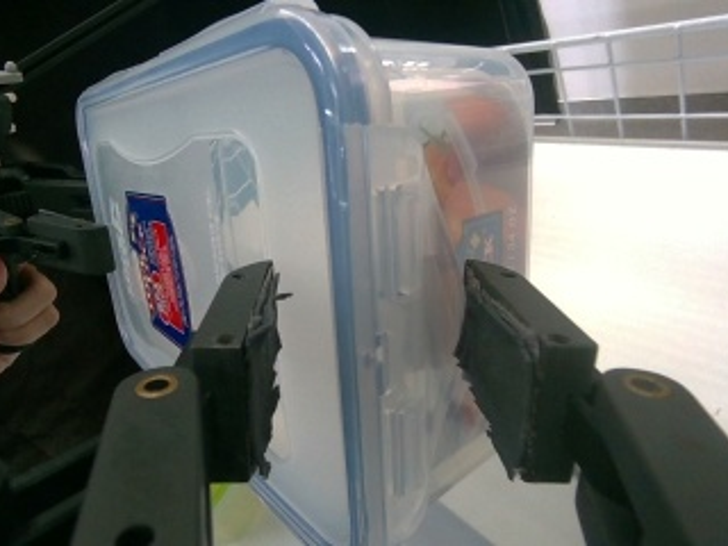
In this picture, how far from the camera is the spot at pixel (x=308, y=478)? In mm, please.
roughly 127 millimeters
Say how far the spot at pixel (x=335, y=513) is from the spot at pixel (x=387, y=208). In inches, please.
roughly 2.8 inches
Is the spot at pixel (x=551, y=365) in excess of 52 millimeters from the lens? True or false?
true
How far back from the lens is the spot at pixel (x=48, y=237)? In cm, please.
roughly 21.6 centimeters
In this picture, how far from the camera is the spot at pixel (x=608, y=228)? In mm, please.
roughly 480 millimeters
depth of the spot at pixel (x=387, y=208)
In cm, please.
roughly 9.1 centimeters
